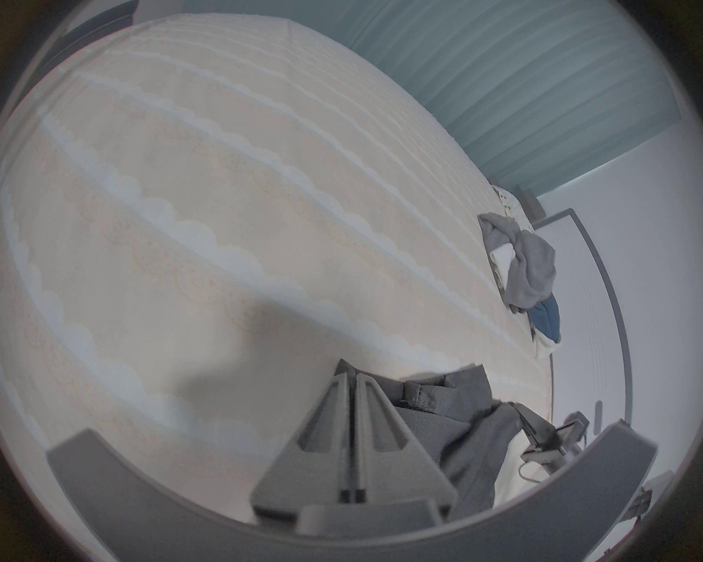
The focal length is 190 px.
The scene depth at the spot at (276,229) is 106 millimetres.
From the viewpoint of this photo, the spot at (496,280) is 318 millimetres away.
In this photo, of the spot at (187,232) and the spot at (449,314), the more distant one is the spot at (449,314).
